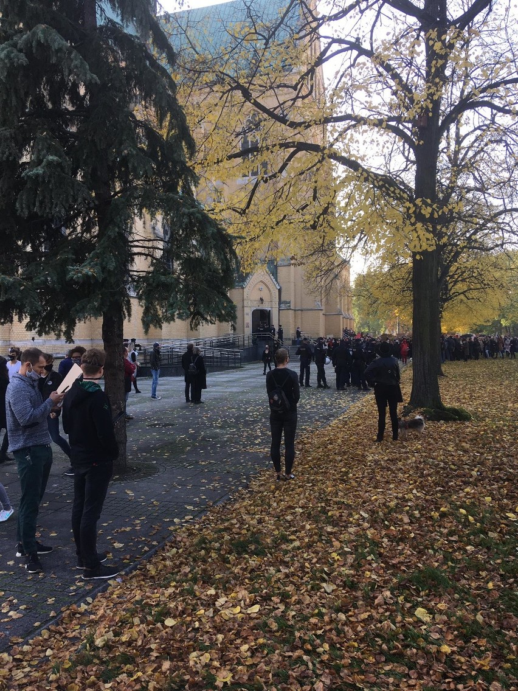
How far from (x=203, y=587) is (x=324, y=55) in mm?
10165

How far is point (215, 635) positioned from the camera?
11.3 feet

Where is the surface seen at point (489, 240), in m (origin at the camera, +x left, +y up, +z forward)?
(-9.85, 4.49, 21.80)

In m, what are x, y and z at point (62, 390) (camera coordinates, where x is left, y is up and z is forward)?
(1.79, -0.41, 4.64)

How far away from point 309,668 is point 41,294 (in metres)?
5.15

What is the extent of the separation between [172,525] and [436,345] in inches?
338

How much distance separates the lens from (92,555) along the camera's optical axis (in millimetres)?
4367

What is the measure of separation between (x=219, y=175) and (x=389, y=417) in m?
6.50

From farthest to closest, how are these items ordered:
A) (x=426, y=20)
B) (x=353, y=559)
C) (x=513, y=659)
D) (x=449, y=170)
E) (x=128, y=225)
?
(x=449, y=170)
(x=426, y=20)
(x=128, y=225)
(x=353, y=559)
(x=513, y=659)

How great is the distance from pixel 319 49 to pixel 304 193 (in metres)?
3.30

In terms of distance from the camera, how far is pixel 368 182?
1002cm

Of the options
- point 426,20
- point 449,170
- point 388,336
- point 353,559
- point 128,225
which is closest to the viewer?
point 353,559

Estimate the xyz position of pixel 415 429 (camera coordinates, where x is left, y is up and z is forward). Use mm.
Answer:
(-2835, -1514, 9219)

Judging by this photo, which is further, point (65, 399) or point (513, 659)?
point (65, 399)

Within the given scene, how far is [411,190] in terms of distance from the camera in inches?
486

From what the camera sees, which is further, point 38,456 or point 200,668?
point 38,456

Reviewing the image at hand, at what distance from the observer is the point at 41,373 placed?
4.91 m

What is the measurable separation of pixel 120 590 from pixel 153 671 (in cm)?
114

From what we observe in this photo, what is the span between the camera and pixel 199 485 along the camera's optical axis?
6.94 metres

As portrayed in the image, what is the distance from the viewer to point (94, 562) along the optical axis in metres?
4.37

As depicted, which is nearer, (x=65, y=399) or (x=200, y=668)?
(x=200, y=668)

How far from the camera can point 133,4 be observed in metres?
6.88

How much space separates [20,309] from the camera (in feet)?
20.3
